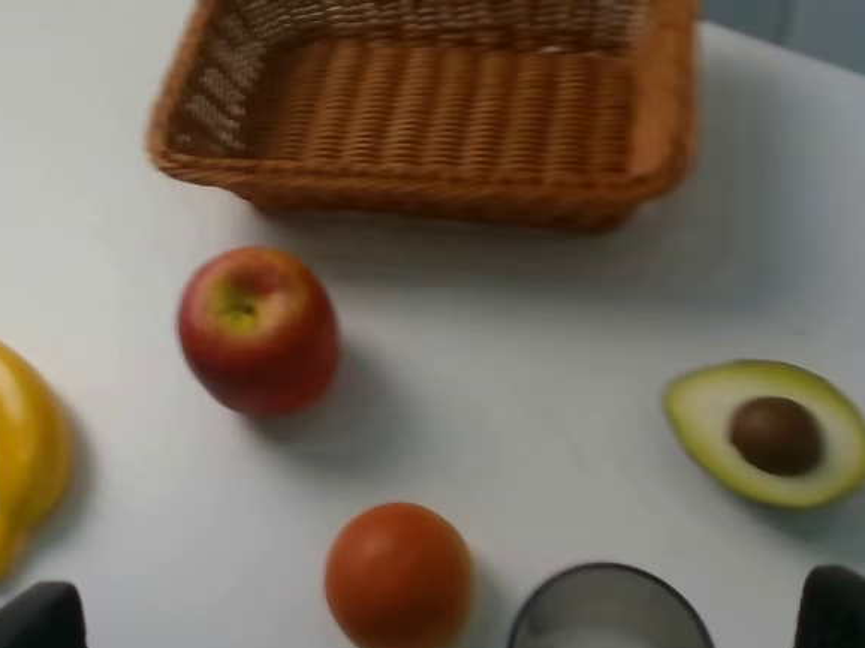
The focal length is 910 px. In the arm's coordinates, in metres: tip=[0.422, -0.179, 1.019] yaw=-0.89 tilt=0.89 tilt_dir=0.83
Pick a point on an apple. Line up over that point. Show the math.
Apple: pixel (259, 331)
Where the gripper would land: below the picture
Gap right in the picture ≈ -0.107 m
Gap up in the picture ≈ 0.170 m
Picture right, in the arm's axes = (cos(yaw), sin(yaw)) = (cos(-0.89), sin(-0.89)) = (0.629, -0.777)
Picture up, in the arm's axes = (-sin(yaw), cos(yaw)) = (0.777, 0.629)
Move = gap right × picture right + gap up × picture up = -0.107 × (0.629, -0.777) + 0.170 × (0.777, 0.629) = (0.065, 0.190) m
Goal = tip + move = (0.422, -0.179) + (0.065, 0.190) = (0.487, 0.011) m
Distance to move = √(0.065² + 0.190²) = 0.201 m
Lined up to begin with (within 0.02 m)? 0.201 ≥ 0.02, so no
